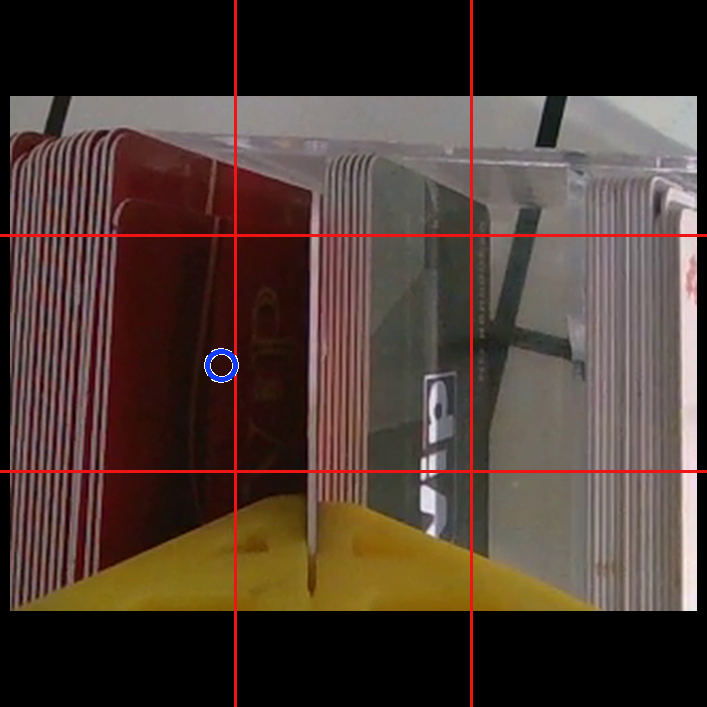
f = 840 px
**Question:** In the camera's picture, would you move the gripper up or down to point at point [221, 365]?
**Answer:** up

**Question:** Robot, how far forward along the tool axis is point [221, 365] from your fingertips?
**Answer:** 0.6 inches

